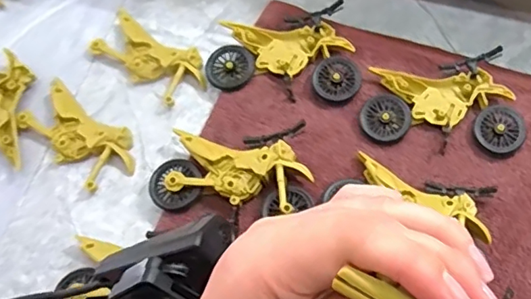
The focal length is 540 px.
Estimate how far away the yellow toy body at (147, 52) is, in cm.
43.1
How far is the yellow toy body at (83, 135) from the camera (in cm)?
40.6
